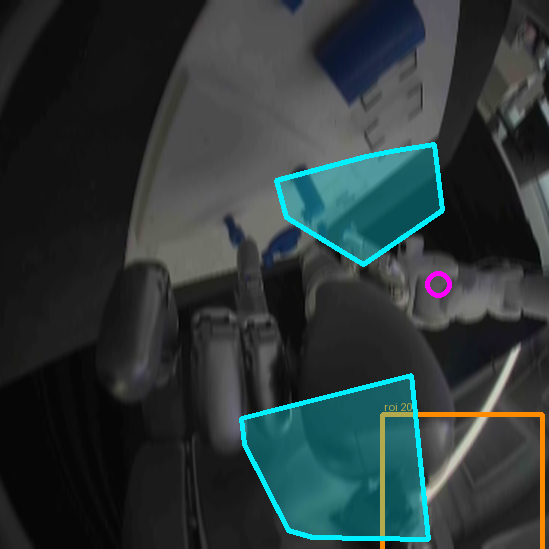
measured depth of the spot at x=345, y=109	14.7 cm.
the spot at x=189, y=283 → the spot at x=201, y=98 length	25.2 cm.
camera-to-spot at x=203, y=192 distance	13.5 cm.
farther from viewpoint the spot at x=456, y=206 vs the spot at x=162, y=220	The spot at x=456, y=206.
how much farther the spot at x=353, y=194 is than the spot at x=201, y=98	23.3 cm.
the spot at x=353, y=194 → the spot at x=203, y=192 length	26.4 cm.
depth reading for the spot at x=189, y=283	30.0 cm.
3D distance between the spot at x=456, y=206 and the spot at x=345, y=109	141.0 cm.
